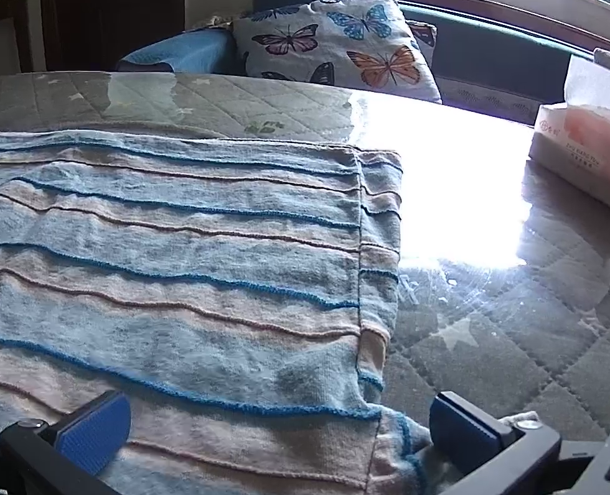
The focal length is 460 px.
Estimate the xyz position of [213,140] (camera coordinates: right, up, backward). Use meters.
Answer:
(-0.072, 0.086, -0.358)

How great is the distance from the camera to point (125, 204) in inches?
10.76

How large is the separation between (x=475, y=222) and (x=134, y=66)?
119.1 centimetres

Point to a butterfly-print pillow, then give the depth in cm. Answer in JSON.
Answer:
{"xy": [336, 41], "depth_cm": 142.0}

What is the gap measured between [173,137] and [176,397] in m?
0.267

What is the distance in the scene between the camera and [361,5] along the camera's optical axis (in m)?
1.477

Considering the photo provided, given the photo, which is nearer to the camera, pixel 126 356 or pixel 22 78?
pixel 126 356

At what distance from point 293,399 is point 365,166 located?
209 millimetres

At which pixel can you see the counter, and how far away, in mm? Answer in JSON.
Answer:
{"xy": [560, 339], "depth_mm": 203}

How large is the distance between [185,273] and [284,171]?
0.126 metres

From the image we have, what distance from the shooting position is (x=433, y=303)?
0.218 metres

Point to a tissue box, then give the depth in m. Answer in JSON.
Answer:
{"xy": [604, 159], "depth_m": 0.334}

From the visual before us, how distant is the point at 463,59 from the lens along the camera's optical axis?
1613 mm

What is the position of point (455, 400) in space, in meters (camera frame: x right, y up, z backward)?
(0.044, -0.043, -0.123)

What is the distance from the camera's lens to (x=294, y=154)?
33.9 centimetres

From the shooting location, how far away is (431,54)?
62.47 inches

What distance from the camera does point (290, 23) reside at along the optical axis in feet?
4.786

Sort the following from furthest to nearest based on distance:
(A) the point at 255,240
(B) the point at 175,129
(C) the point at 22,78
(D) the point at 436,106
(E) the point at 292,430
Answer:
(C) the point at 22,78 → (D) the point at 436,106 → (B) the point at 175,129 → (A) the point at 255,240 → (E) the point at 292,430

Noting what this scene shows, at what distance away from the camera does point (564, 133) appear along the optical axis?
1.190 feet

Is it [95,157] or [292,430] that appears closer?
[292,430]
